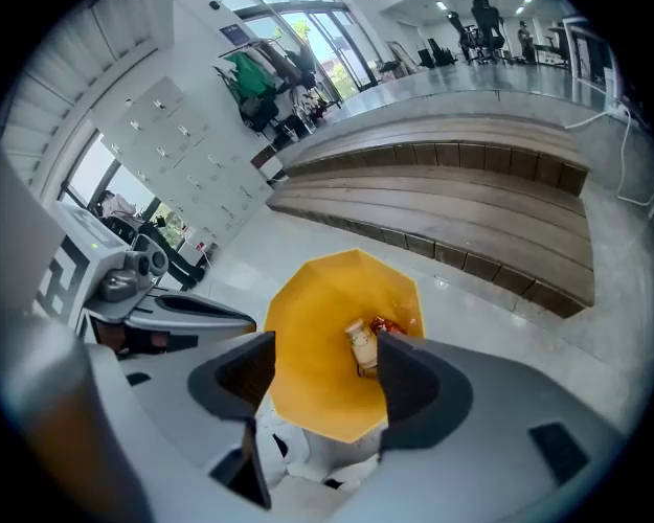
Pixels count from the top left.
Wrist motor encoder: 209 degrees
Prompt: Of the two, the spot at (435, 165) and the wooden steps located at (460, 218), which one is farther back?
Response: The spot at (435, 165)

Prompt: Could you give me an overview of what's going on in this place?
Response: This is a bright indoor space with a glossy pale floor, curved wooden steps up to a raised area, and large windows. In front, a yellow eight-sided container with a few items inside sits between dark-tipped gripper jaws. Clothes hang on a rack near the windows, white cabinets line the wall, and someone is seated at the left.

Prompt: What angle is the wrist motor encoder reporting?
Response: The wrist motor encoder reports 209 degrees.

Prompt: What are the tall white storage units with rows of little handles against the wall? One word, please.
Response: Lockers

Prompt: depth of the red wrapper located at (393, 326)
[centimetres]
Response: 36.5cm

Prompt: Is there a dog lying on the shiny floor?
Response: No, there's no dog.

